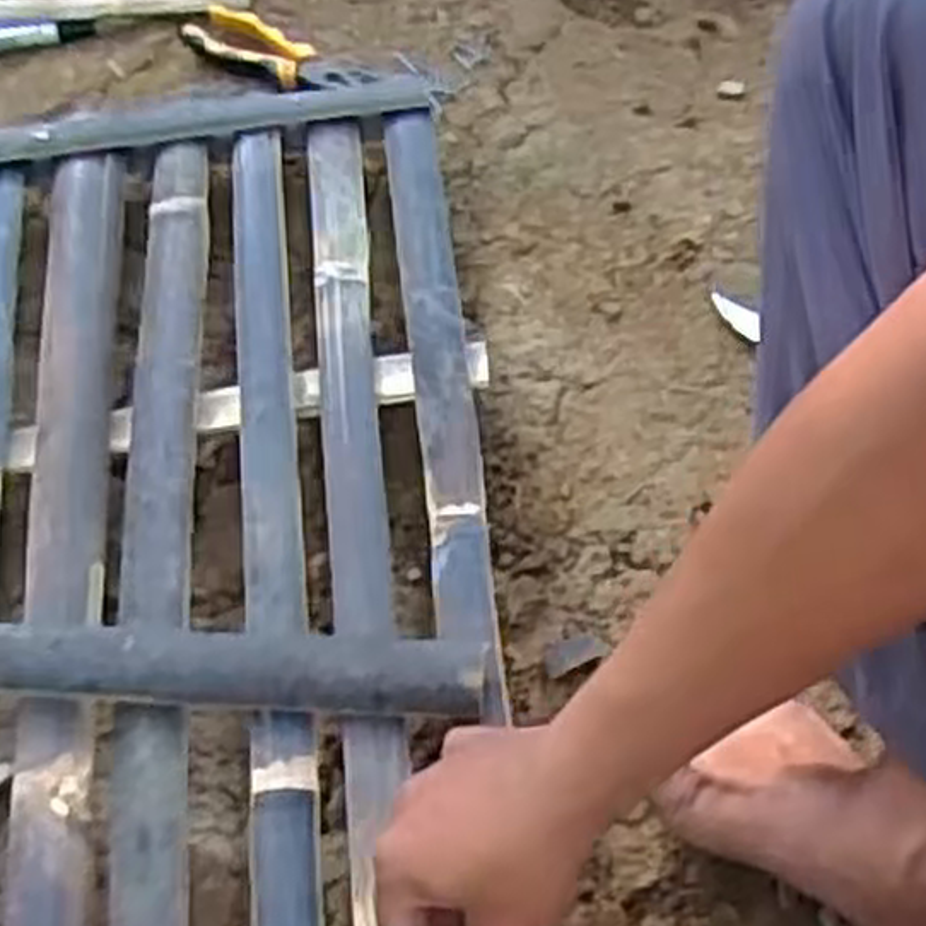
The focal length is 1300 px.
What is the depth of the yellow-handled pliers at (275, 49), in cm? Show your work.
Opposite edges: (204, 8), (361, 83)
Physical size across the line of sight ≈ 13.0 cm
Size in the image = sqrt((361 - 204)^2 + (83 - 8)^2) = 174 px
Distance from the camera = focal length * physical size / size in the image = 1300 * 13.0 / 174 = 97.1 cm
